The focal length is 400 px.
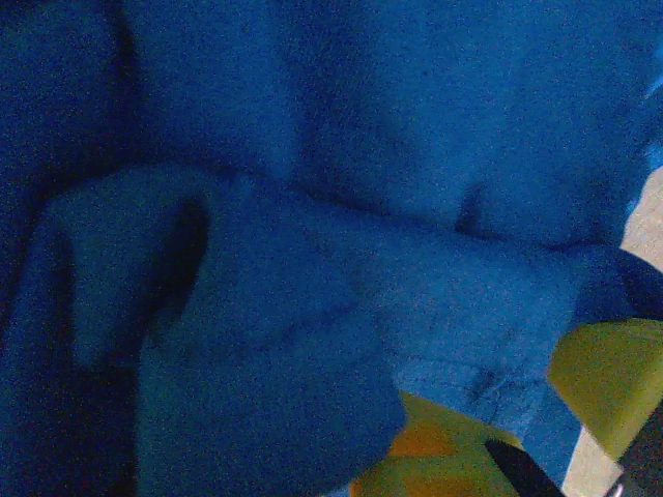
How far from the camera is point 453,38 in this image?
100 mm

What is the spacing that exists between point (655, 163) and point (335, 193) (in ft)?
0.547

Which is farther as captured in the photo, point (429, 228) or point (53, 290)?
point (429, 228)

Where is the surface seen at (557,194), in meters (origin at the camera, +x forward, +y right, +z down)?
(0.153, 0.087, -0.021)

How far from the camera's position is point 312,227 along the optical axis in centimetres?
8.9

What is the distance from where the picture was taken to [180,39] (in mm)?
69

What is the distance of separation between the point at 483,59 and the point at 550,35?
3.5cm

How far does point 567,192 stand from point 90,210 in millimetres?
160

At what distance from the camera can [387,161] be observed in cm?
10.1

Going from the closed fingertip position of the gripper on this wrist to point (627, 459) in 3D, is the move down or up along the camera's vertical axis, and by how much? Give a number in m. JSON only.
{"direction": "down", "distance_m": 0.021}

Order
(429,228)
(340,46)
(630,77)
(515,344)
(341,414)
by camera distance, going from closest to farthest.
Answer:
(341,414)
(340,46)
(429,228)
(515,344)
(630,77)

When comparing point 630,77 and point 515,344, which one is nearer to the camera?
point 515,344

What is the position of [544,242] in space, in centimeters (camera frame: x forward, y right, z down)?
(15.8, 8.4, -0.2)

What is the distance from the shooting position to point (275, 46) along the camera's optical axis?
0.079m

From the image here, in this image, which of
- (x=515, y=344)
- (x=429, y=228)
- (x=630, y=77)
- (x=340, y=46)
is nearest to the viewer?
(x=340, y=46)

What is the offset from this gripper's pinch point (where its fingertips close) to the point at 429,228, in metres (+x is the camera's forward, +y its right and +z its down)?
(0.017, 0.026, -0.040)

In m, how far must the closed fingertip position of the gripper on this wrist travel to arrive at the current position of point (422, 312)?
0.036

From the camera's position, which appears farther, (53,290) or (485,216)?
(485,216)

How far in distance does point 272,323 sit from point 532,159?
0.120 m

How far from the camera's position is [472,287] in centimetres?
11.9

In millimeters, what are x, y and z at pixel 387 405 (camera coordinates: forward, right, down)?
(66, 9, 26)

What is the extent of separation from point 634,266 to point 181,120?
0.591ft

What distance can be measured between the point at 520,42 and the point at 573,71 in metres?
0.037

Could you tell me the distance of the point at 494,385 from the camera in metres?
0.137

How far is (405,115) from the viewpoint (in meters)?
0.099

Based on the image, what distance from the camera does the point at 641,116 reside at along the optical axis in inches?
6.66

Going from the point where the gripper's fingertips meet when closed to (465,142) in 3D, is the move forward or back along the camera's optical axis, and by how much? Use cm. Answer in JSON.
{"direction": "forward", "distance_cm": 2.3}
